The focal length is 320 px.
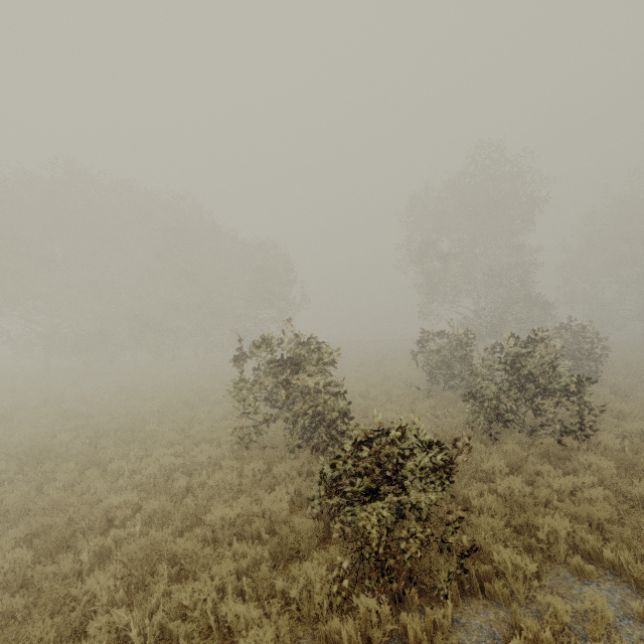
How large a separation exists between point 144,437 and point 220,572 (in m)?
7.70

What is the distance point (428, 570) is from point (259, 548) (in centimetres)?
261

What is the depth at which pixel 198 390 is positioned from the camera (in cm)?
1620

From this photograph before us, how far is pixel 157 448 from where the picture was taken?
9406mm

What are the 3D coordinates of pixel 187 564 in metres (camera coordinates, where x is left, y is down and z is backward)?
(2.06, 3.72, -4.95)

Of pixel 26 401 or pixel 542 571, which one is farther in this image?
pixel 26 401

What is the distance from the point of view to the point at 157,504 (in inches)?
243

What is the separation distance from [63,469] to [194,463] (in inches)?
131

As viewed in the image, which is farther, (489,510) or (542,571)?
(489,510)

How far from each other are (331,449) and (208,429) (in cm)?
535

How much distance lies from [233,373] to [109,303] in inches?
498

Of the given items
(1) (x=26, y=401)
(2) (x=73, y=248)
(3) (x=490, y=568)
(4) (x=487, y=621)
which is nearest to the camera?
(4) (x=487, y=621)

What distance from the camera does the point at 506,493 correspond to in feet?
21.0

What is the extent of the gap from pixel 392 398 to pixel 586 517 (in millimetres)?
9381

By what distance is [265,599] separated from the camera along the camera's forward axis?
183 inches

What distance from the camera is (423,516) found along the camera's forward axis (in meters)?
4.29

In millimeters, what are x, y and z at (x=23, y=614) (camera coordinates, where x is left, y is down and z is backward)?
(3761, 3684, -4059)

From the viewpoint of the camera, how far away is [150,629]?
3.93 m

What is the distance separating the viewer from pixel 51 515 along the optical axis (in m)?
6.34

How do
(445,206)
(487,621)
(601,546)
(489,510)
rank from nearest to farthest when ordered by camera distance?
(487,621)
(601,546)
(489,510)
(445,206)

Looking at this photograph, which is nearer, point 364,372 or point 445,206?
point 364,372

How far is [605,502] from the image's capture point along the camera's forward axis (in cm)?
588
